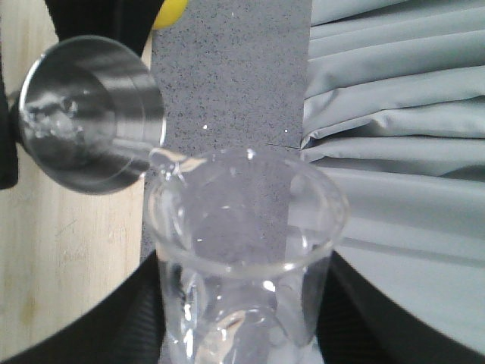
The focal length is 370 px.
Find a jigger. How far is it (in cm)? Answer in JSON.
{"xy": [87, 114], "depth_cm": 12.6}
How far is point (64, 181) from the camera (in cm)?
11.0
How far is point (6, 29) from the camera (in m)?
0.26
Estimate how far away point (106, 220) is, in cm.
32.9
